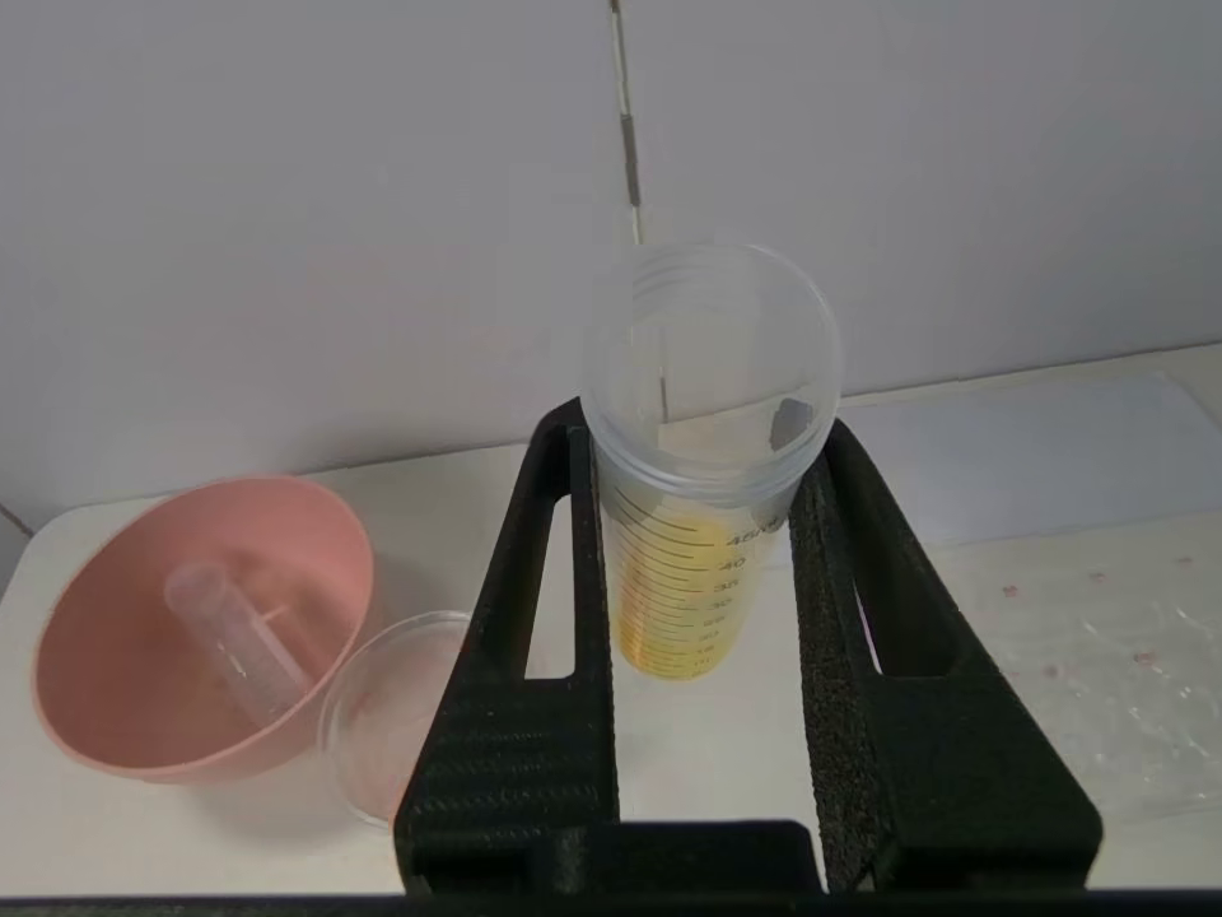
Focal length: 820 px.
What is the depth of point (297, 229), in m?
0.381
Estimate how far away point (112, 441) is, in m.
0.468
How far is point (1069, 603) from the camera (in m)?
0.401
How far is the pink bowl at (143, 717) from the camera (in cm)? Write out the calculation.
Real size ≈ 14.5 cm
Edges: (138, 777), (271, 478)
Size in pixels = √((271 − 138)² + (777 − 478)²) = 327 px
Depth = focal length × real size / size in pixels = 820 × 14.5 / 327 = 36.4 cm
